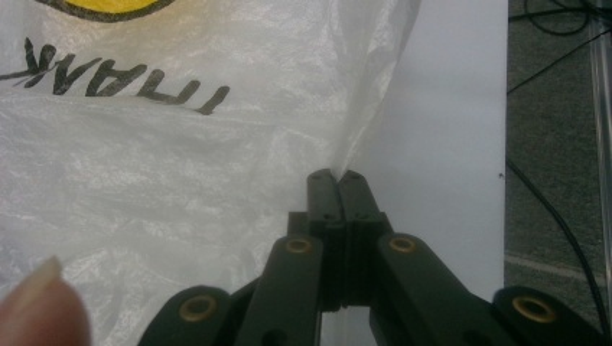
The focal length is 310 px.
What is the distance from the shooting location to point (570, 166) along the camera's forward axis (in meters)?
0.832

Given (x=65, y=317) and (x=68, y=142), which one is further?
(x=68, y=142)

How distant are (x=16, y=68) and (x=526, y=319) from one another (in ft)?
0.826

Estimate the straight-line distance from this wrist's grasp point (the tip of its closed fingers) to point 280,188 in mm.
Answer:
31

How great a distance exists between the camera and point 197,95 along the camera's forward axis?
0.165m

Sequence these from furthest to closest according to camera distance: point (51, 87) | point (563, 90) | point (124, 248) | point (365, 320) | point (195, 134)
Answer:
point (563, 90) > point (51, 87) > point (195, 134) > point (124, 248) > point (365, 320)

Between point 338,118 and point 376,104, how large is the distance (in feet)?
0.061

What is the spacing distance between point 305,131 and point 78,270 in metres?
0.110

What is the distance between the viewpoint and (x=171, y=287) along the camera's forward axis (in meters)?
0.115

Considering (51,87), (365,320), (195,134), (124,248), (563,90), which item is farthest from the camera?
(563,90)

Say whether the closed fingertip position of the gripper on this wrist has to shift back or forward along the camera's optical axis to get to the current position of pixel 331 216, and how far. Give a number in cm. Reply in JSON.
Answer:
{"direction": "back", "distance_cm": 3.0}

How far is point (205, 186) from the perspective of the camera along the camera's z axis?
140mm

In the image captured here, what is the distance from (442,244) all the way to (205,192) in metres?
0.103

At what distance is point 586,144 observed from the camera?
2.780 ft

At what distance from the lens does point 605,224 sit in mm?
776

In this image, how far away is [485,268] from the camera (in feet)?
0.407

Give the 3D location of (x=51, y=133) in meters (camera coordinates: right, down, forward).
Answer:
(-0.131, -0.021, 0.161)

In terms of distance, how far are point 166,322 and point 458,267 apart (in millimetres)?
112

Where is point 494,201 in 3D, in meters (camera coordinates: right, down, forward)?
(0.080, 0.012, 0.132)

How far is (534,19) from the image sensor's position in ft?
3.279

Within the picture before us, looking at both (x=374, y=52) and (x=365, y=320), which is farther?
(x=374, y=52)

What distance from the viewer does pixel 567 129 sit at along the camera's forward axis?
86.6cm

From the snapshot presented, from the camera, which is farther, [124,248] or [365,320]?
[124,248]

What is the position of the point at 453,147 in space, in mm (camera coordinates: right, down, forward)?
(68, -12, 143)

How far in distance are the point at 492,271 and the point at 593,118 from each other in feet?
3.474

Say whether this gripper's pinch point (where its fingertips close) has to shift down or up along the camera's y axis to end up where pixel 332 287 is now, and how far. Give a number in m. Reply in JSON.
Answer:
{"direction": "down", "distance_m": 0.022}

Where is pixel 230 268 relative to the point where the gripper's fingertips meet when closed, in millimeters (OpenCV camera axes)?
(-37, 29, 4)
